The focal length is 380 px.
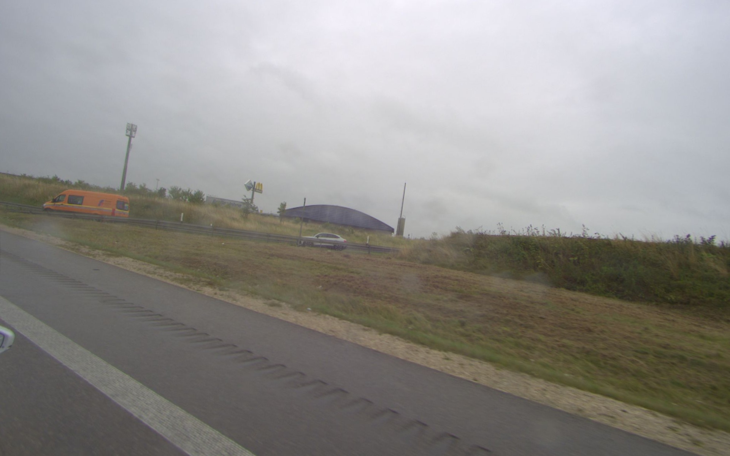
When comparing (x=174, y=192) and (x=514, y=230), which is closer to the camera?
(x=514, y=230)

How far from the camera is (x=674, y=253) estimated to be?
68.8 ft

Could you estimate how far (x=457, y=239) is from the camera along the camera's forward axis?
26.9m

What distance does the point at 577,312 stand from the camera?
10.9m

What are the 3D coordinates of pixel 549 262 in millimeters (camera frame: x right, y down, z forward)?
(10514, 1328, 21532)

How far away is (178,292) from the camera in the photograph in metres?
7.10

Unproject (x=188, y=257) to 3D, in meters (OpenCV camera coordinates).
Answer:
(-6.85, 0.71, 14.42)

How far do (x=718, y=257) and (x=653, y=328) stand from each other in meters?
15.9

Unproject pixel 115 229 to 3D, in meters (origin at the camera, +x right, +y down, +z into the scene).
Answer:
(-14.38, -0.47, 21.48)

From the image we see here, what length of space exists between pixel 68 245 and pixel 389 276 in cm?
1118

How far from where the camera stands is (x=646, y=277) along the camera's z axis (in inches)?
769

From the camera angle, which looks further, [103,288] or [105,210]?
[105,210]

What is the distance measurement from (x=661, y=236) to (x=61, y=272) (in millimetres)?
27143

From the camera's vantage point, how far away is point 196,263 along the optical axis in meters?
13.6

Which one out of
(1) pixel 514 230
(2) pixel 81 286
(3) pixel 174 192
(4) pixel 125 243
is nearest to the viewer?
(2) pixel 81 286

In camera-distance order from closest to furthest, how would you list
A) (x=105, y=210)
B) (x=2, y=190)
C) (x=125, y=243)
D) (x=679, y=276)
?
(x=125, y=243) → (x=679, y=276) → (x=105, y=210) → (x=2, y=190)

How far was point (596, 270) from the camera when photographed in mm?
20867

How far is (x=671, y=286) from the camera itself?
1902cm

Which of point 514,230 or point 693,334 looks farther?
point 514,230

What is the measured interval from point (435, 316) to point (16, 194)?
189ft

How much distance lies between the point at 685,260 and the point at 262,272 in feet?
72.4

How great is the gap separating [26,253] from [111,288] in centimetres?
481

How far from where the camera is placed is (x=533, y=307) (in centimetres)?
1056
